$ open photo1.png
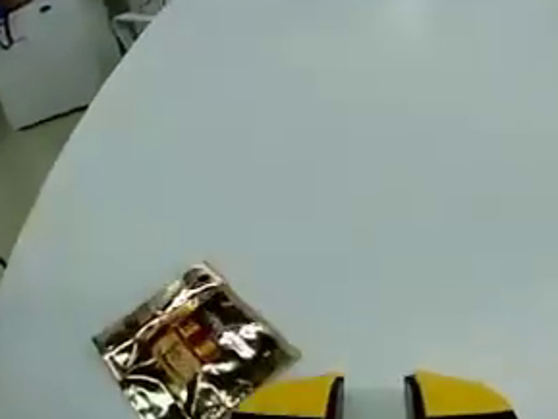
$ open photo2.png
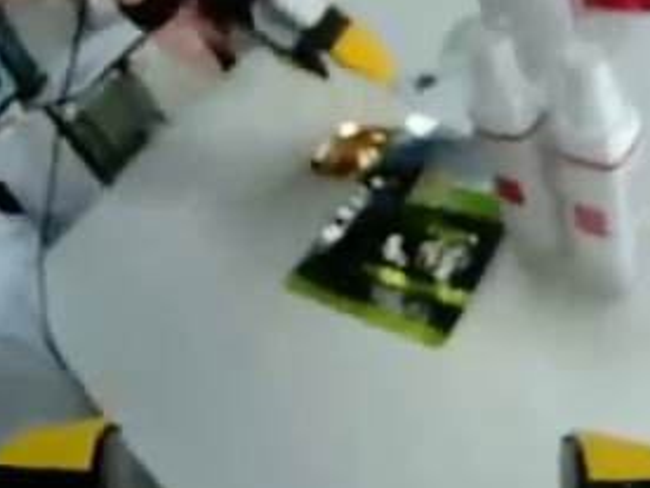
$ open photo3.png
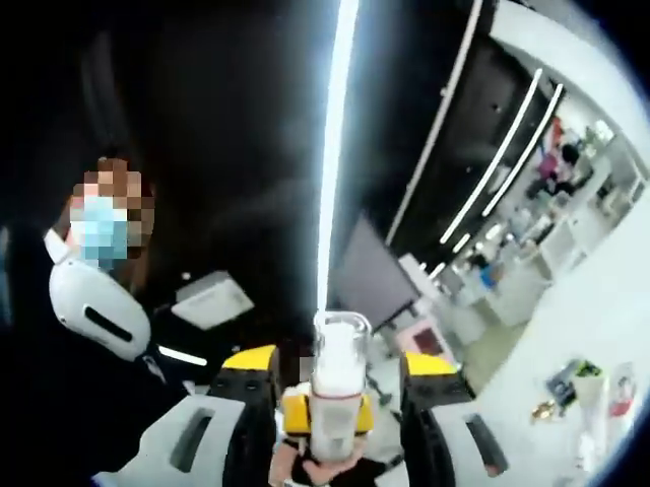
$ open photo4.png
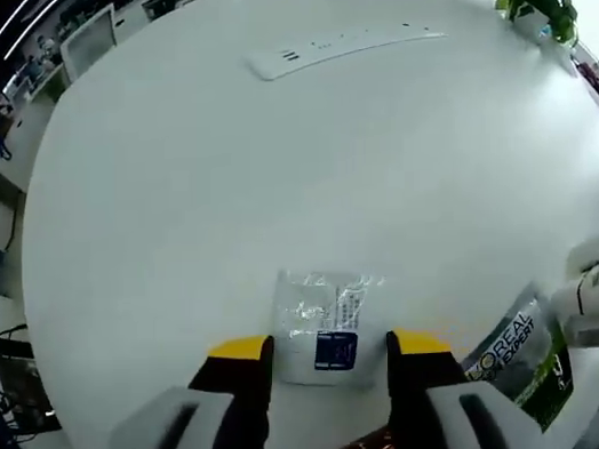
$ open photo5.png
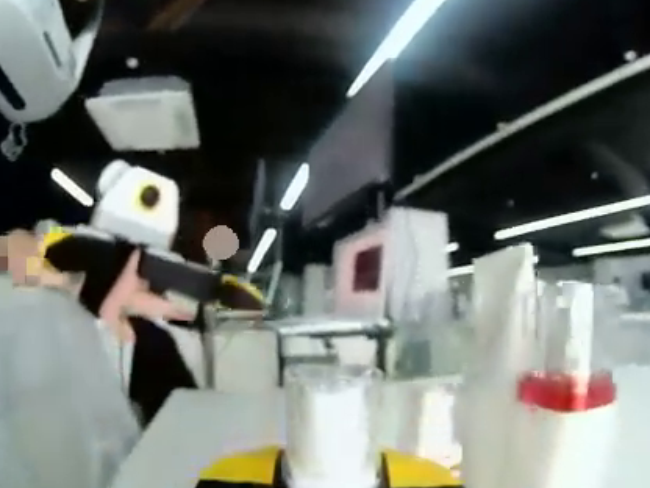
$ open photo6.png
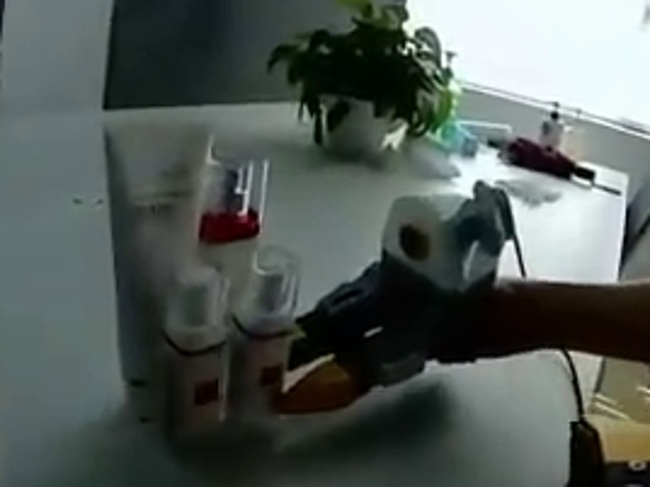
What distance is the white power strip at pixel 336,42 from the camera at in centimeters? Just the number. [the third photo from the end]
21.6

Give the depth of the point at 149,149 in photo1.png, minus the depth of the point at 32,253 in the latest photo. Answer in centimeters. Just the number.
-19.4

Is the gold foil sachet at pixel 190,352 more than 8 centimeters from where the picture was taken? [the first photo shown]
yes

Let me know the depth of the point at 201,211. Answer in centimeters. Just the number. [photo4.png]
15.5

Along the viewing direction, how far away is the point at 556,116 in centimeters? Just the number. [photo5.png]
246.3

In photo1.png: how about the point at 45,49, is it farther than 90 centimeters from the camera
yes

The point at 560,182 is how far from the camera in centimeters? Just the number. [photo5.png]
350.4

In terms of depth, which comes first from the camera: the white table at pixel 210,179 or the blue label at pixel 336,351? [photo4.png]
blue label

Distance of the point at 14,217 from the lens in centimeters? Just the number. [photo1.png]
160.4

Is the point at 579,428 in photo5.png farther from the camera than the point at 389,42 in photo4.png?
no

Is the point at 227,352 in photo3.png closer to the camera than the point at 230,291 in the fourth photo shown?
no

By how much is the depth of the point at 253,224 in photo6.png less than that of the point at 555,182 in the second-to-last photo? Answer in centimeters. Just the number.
324.1

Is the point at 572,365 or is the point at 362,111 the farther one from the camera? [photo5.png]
point at 362,111

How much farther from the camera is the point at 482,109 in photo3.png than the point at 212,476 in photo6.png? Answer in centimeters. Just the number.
204.7

